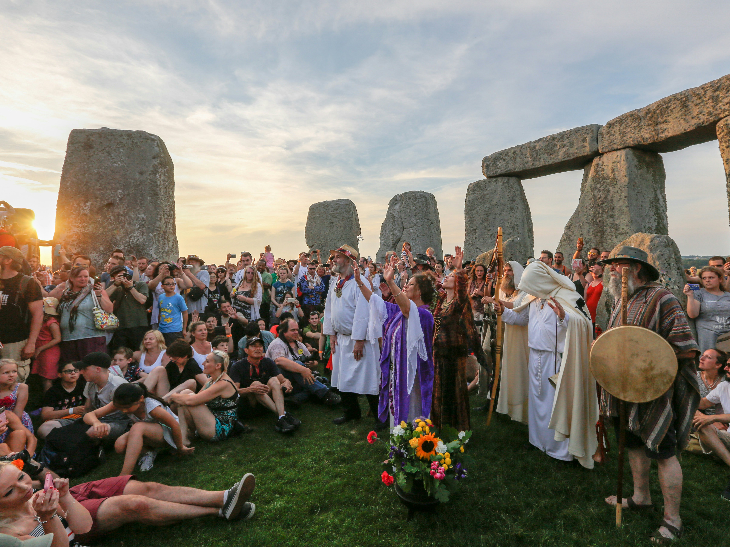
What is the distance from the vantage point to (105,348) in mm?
5665

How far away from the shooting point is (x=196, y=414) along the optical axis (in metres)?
4.84

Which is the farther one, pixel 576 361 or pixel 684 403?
pixel 576 361

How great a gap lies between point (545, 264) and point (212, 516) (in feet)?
12.8

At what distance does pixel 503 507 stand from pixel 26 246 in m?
8.68

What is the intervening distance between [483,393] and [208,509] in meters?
3.91

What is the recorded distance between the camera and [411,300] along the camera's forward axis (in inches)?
161

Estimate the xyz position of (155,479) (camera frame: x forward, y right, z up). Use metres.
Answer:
(4.04, -1.98, -1.95)

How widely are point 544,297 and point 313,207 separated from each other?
12.9m

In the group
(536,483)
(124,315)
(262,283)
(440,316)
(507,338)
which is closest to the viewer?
(536,483)

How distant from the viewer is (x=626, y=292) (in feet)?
9.74

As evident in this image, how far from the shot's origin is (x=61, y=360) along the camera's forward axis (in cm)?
537

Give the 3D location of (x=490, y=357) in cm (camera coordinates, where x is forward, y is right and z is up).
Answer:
(579, 177, -118)

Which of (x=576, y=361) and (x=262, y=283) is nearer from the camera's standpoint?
(x=576, y=361)

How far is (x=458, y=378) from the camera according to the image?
4.15 meters

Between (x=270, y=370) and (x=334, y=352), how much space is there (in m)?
0.99

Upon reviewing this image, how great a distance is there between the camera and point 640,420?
9.17 ft

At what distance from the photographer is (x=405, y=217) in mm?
14903

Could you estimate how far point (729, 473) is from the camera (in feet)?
11.9

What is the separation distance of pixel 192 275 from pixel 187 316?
94cm

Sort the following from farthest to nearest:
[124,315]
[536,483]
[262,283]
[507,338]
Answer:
[262,283] > [124,315] > [507,338] > [536,483]

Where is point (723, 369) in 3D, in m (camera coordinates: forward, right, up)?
(4.05, 3.62, -0.97)

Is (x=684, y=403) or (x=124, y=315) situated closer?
(x=684, y=403)
